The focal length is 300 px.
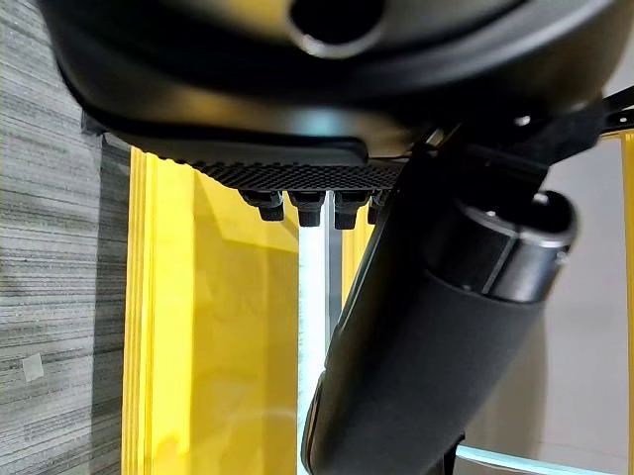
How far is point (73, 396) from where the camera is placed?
514 millimetres

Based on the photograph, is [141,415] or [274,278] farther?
[274,278]

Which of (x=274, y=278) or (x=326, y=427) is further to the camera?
(x=274, y=278)

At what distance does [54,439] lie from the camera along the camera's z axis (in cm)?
48.9

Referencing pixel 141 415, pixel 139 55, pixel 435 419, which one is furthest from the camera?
pixel 141 415

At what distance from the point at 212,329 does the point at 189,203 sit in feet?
0.757

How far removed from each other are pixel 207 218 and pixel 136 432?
0.350 m

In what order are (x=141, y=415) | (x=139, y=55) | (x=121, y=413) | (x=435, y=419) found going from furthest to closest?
(x=121, y=413) > (x=141, y=415) > (x=435, y=419) > (x=139, y=55)

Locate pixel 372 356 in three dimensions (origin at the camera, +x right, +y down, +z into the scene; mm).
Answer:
(9, 23, 63)

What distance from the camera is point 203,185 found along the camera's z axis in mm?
553

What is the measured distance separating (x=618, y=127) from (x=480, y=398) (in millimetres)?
569

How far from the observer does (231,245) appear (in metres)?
0.600

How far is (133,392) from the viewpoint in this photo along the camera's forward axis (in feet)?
1.451

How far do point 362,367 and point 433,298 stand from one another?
0.024m

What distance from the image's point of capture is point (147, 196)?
470 millimetres

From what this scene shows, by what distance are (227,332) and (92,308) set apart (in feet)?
0.785

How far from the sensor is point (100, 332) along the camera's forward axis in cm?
54.9

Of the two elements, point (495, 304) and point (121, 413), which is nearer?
point (495, 304)

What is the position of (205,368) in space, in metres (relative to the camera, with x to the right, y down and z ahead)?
(-0.224, 0.213, 0.535)

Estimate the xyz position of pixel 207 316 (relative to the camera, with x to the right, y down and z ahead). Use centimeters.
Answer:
(-22.4, 12.2, 54.3)

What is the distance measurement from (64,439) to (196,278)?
34.6 cm

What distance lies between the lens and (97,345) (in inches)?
21.48

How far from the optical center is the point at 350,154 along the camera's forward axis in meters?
0.061
